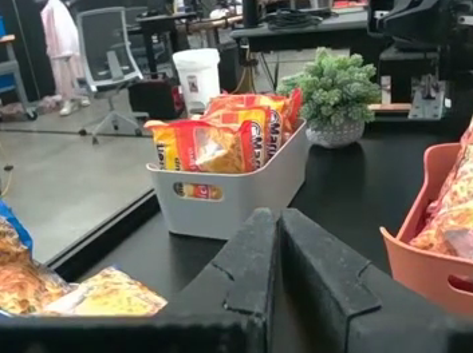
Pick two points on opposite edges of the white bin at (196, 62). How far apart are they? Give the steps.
Actual size ≈ 34.8 cm
Edge pixels: (181, 83), (217, 78)
Size in the image = sqrt((217 - 181)^2 + (83 - 78)^2) = 36 px
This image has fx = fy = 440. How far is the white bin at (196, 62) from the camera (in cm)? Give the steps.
Depth = focal length * actual size / size in the image = 440 * 34.8 / 36 = 425.3 cm
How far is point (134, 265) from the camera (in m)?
0.444
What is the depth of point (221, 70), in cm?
425.4
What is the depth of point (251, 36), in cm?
125.4
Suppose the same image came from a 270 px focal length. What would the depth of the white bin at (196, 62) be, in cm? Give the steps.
Depth = focal length * actual size / size in the image = 270 * 34.8 / 36 = 261.0 cm
